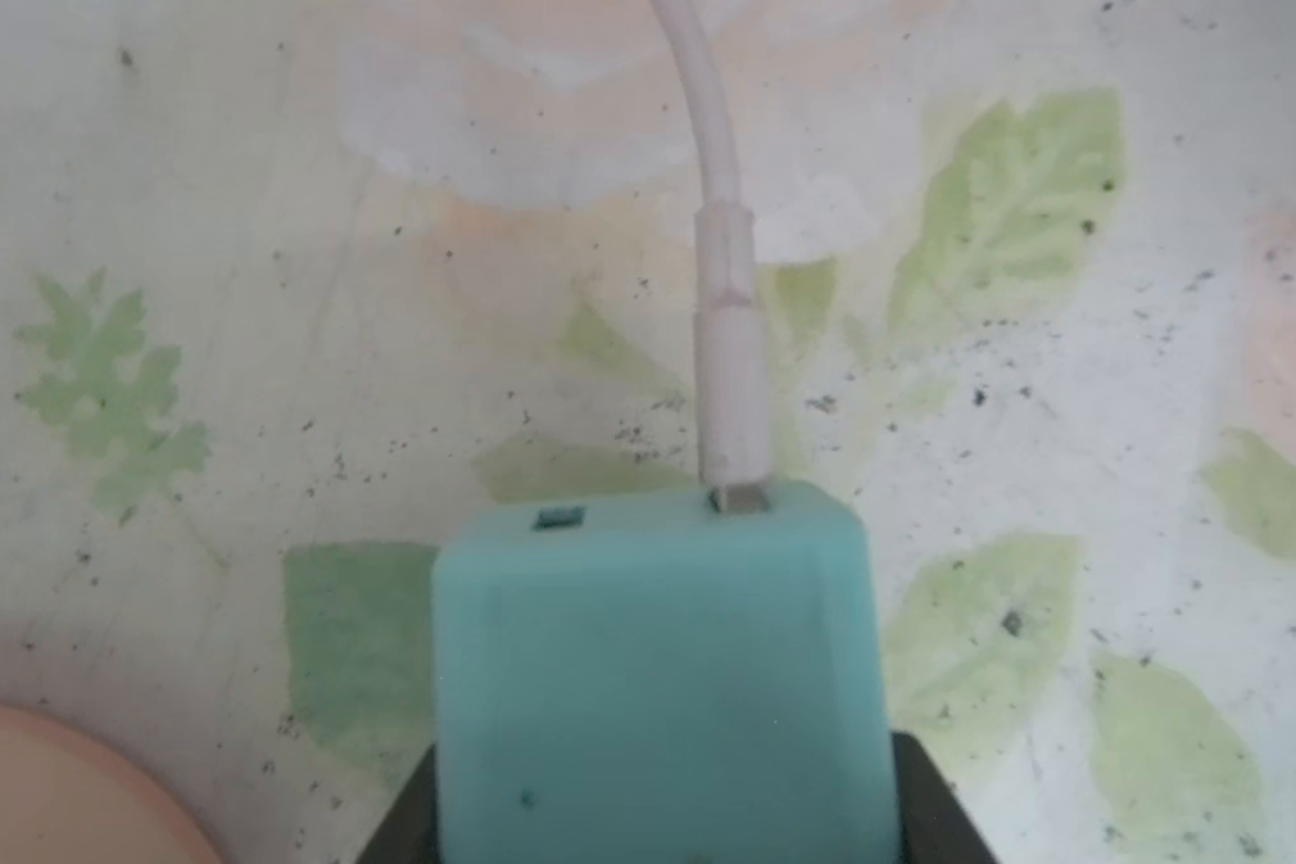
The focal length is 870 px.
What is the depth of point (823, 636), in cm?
7.5
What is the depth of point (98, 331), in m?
0.128
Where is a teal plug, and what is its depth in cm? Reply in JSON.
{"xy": [660, 700], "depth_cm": 7.3}
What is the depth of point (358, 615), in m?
0.128
